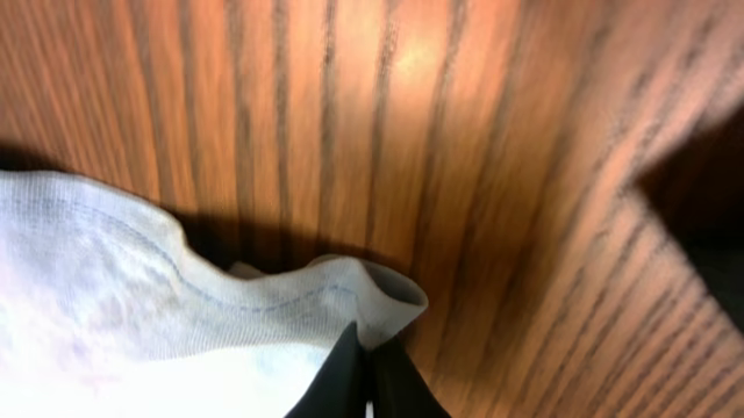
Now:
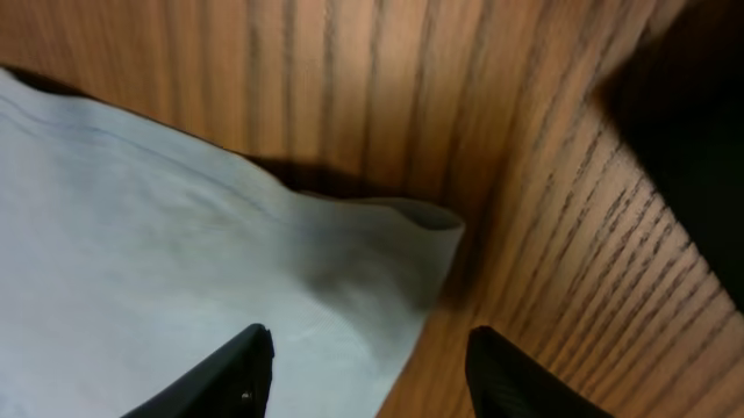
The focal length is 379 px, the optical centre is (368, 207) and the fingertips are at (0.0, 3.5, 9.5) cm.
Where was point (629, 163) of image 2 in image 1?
[676, 261]
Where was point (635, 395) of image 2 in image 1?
out of view
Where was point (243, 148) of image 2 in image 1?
[234, 221]
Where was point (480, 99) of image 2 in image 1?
[499, 187]
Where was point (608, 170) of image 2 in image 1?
[650, 267]
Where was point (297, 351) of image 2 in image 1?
out of view
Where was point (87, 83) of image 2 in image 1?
[72, 154]
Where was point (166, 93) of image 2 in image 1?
[154, 166]
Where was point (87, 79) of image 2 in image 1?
[72, 151]
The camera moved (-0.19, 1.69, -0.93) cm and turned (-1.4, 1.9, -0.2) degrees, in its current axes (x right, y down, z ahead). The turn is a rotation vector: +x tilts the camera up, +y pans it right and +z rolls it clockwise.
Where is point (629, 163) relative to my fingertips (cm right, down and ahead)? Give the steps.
Match in image 1: (676, 261)
Lens distortion: small
Corrected for the turn = (676, 261) rotated by (1.4, -1.9, 0.2) degrees = (655, 251)
Disparity in y = 251 - 163 = 88 px
Pixels from centre = 251 - 207 = 44 px
Depth = (focal length * move down - pixels from centre * move ahead) / disparity = (379 * 1.69 - 44 * (-0.93)) / 88 = (640.51 - (-40.92)) / 88 = 681.43 / 88 = 7.7 cm
Right of the camera = (x - centre x) * depth / focal length = (629 - 368) * 7.7 / 379 = 5.3 cm
Down from the camera = (y - centre y) * depth / focal length = (163 - 207) * 7.7 / 379 = -0.9 cm
From the fingertips = (right, down, depth) - fingertips = (5.3, -0.9, 7.7) - (0.0, 3.5, 9.5) = (5.3, -4.4, -1.8) cm
Between the fingers? no
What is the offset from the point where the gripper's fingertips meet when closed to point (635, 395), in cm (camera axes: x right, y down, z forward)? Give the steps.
Match in image 1: out of view, so can't triangulate
Estimated depth ~ 10.5 cm
Right of the camera = (x - centre x) * depth / focal length = (635 - 368) * 10.5 / 379 = 7.4 cm
Down from the camera = (y - centre y) * depth / focal length = (395 - 207) * 10.5 / 379 = 5.2 cm
From the fingertips = (right, down, depth) - fingertips = (7.4, 5.2, 10.5) - (0.0, 3.5, 9.5) = (7.4, 1.7, 1.0) cm
Between the fingers? no
